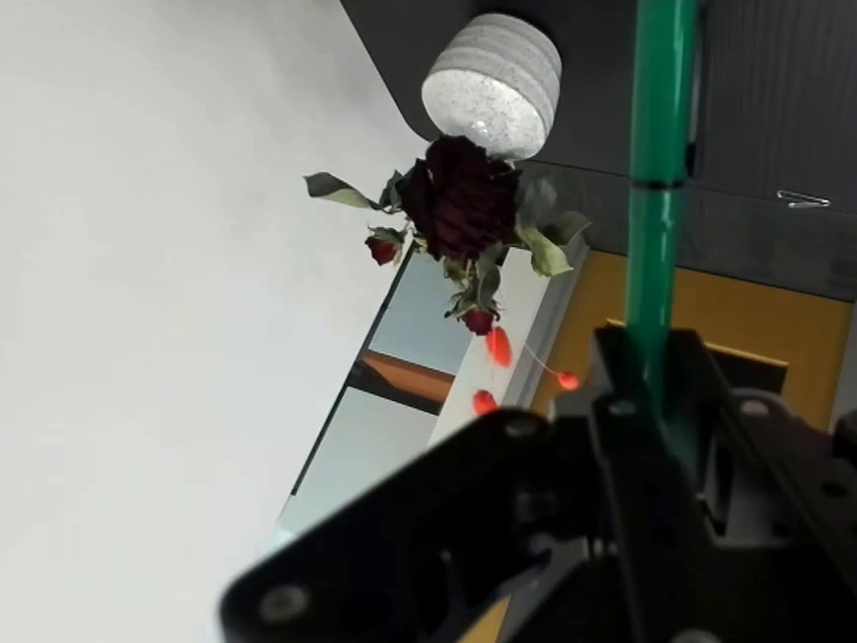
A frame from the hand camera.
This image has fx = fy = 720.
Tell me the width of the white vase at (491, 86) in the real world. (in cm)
6.9 centimetres
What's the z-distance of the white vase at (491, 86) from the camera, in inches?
14.9 inches
